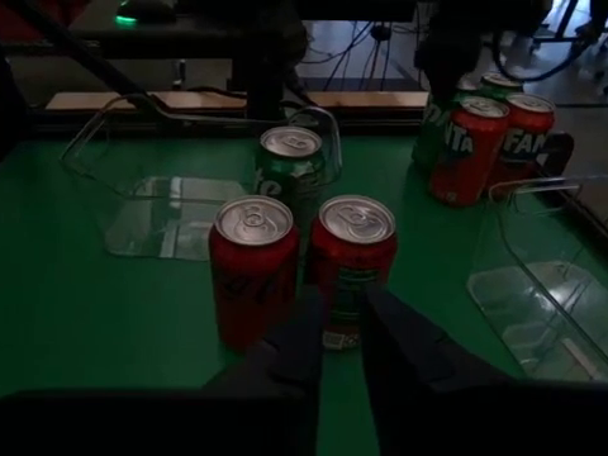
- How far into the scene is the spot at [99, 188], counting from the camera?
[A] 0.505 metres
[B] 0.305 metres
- A
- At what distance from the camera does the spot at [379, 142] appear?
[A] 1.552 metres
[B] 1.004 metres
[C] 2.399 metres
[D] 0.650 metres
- D
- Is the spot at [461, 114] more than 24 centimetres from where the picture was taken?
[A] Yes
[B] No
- A
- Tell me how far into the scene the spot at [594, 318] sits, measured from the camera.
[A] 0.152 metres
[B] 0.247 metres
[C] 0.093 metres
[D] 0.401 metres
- D
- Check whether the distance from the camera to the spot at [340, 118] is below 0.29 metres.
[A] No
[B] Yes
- A
